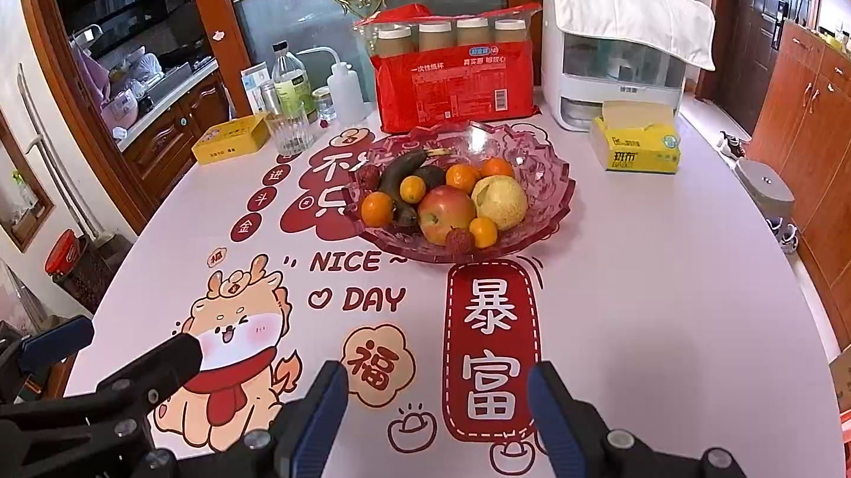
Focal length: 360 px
The real width of the yellow pear is roughly 69 mm.
The photo places the yellow pear at a depth of 389 mm.
The dark banana at pixel (399, 171) and the yellow pear at pixel (501, 201) sit about 137 mm from each other.
